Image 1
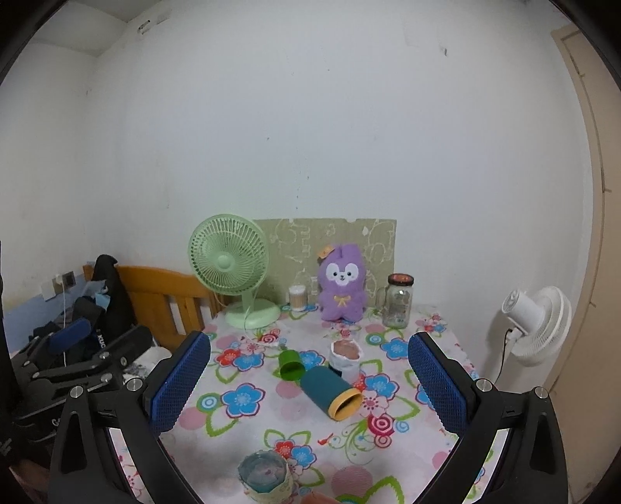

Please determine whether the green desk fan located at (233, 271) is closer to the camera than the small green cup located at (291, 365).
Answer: no
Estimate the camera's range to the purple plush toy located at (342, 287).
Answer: 65.4 cm
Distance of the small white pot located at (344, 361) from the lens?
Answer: 40.7 cm
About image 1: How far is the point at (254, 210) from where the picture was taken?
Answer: 72.9 cm
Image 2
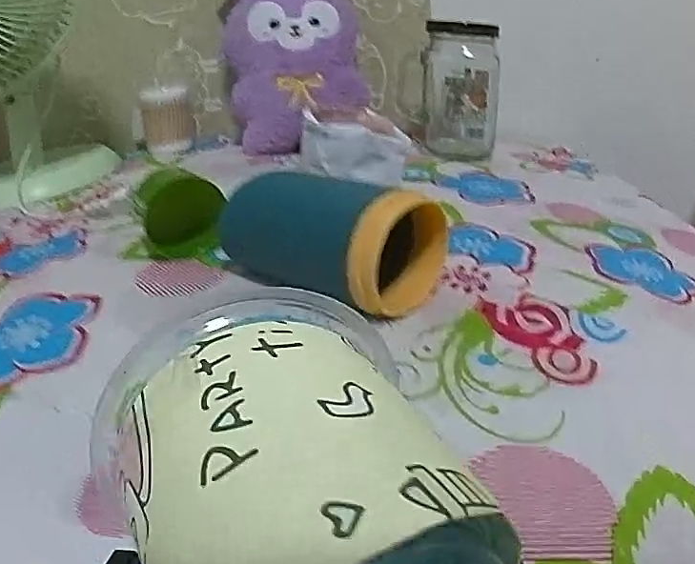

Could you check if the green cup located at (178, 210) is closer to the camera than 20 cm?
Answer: no
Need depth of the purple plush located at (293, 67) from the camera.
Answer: 55.2 cm
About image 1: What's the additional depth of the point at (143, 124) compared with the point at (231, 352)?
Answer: 13.4 cm
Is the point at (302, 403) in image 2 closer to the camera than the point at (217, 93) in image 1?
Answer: yes
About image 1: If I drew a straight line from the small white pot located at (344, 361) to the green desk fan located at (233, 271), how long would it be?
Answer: 33.4 cm
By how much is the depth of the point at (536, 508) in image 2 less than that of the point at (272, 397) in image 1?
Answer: 22.9 cm
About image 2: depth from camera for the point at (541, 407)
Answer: 21.8 cm
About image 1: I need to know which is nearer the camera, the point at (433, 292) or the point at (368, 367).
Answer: the point at (368, 367)
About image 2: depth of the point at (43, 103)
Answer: 52.3 cm
